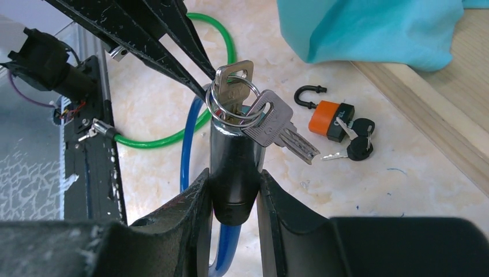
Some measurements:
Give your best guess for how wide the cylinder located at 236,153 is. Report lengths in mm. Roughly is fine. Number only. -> 23
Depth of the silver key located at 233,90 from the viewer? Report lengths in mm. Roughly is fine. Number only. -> 96
